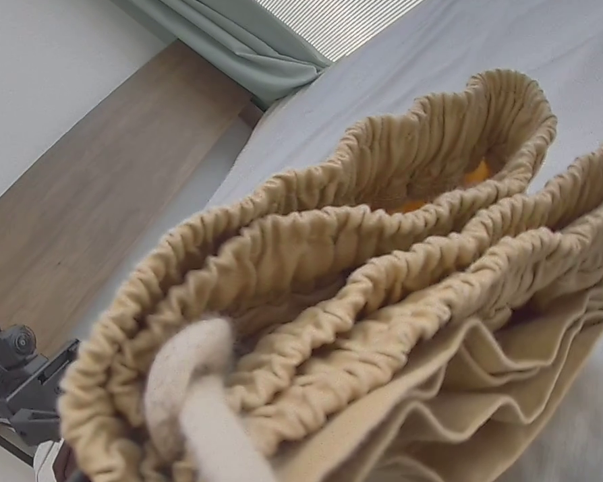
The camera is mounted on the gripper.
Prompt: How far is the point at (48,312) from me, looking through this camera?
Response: 73.9 cm

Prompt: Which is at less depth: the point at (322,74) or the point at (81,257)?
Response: The point at (81,257)

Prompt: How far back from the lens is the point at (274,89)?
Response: 121.7 cm

